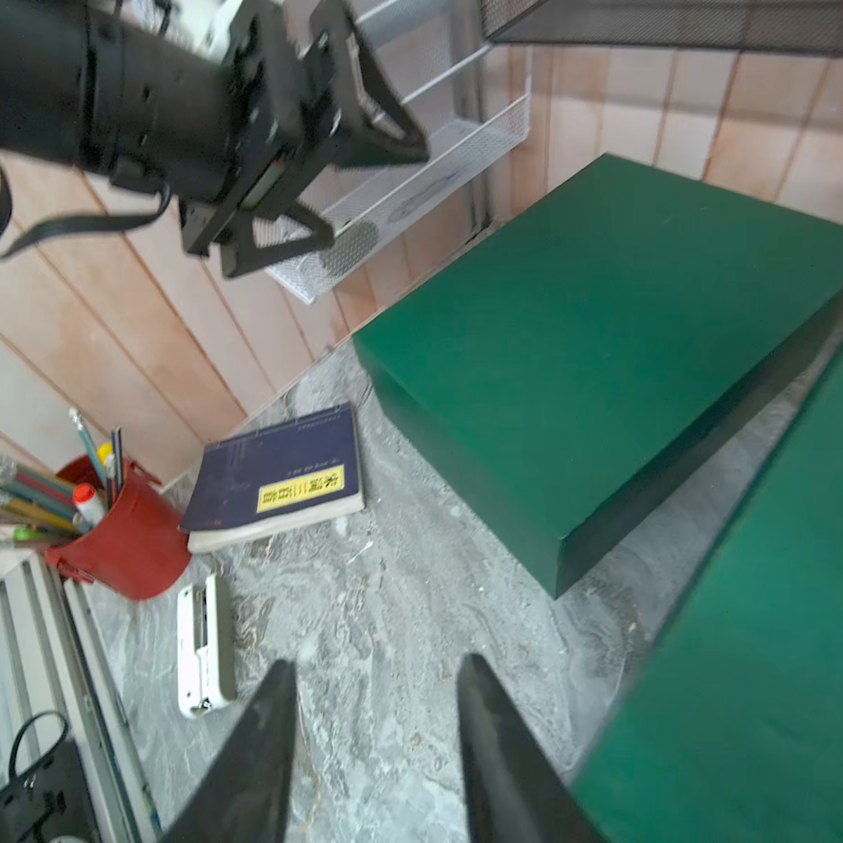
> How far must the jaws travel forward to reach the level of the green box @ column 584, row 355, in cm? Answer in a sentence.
The forward distance from the fingertips along the approach axis to the green box @ column 584, row 355 is 27.7 centimetres.
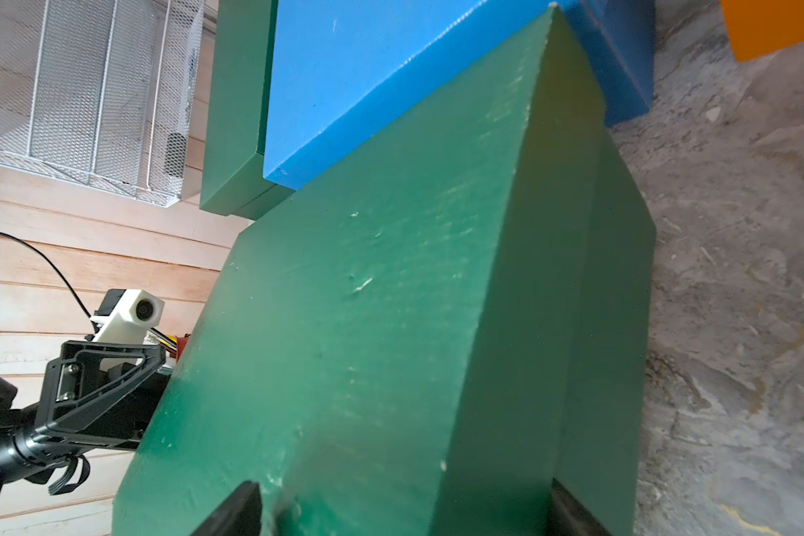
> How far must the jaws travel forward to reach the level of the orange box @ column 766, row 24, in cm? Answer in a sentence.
The forward distance from the fingertips along the approach axis to the orange box @ column 766, row 24 is 10.6 centimetres.
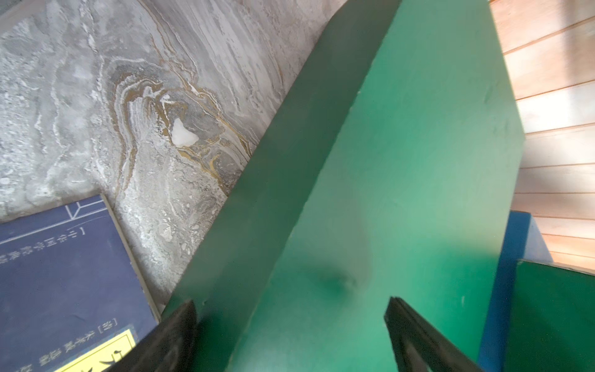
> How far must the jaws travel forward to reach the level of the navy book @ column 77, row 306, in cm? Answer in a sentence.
The forward distance from the fingertips along the approach axis to the navy book @ column 77, row 306 is 2.5 centimetres.
